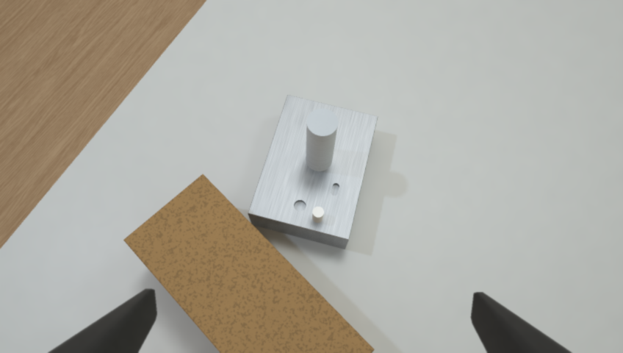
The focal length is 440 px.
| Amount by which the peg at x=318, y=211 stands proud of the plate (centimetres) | 1.6 |
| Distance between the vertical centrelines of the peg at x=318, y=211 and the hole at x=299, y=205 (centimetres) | 1.9 |
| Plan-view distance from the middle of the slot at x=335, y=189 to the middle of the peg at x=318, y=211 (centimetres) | 3.1 |
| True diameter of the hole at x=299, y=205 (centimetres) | 1.1 |
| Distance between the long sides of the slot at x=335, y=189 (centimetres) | 0.6 |
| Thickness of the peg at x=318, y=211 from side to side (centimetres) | 1.0 |
